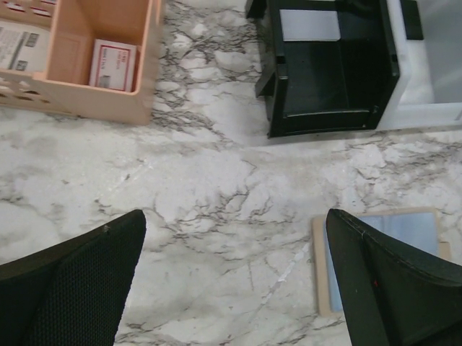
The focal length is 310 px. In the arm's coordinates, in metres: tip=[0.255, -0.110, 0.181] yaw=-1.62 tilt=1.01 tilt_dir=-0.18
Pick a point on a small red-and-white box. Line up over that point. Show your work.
Small red-and-white box: at (113, 65)
Going straight down, the gripper lands at: (206, 216)
Gap right in the image: about -0.091 m
Gap up in the image: about 0.141 m
Image right, in the arm's axes = (cos(yaw), sin(yaw)) = (cos(-1.62), sin(-1.62)) = (-0.049, -0.999)
Image up, in the arm's axes = (-sin(yaw), cos(yaw)) = (0.999, -0.049)
Move = gap right * image right + gap up * image up = -0.091 * (-0.049, -0.999) + 0.141 * (0.999, -0.049) = (0.145, 0.084) m
Target = tip + move = (0.255, -0.110) + (0.145, 0.084) = (0.400, -0.026) m
Distance to move = sqrt(0.145^2 + 0.084^2) = 0.168 m
Lined up before the move (within 0.02 m)? 0.168 >= 0.02, so no
